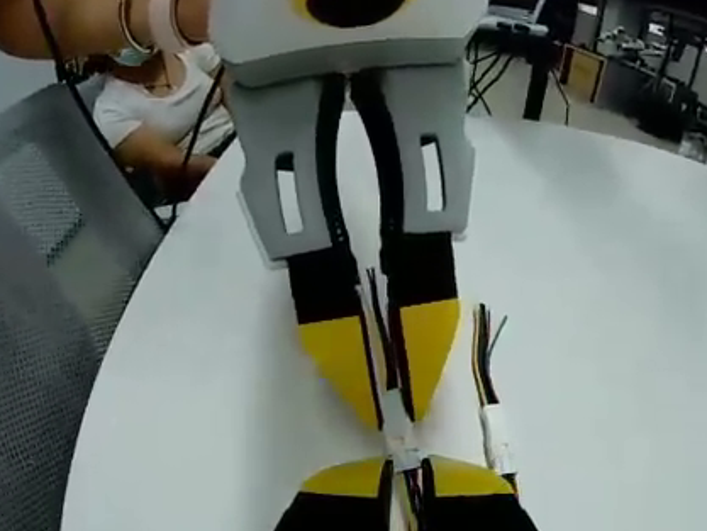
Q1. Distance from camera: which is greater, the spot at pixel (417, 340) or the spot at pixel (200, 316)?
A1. Comparing how far the spot at pixel (417, 340) and the spot at pixel (200, 316) are from the camera, the farther is the spot at pixel (200, 316).

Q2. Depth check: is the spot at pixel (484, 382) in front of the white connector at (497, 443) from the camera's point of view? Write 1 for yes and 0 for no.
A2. 0

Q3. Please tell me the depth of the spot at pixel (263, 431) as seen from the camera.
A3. The camera is separated from the spot at pixel (263, 431) by 14.9 cm.

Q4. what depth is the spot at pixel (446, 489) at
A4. The range from the camera to the spot at pixel (446, 489) is 7.6 cm.

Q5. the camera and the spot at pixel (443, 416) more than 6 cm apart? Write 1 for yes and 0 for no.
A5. 1

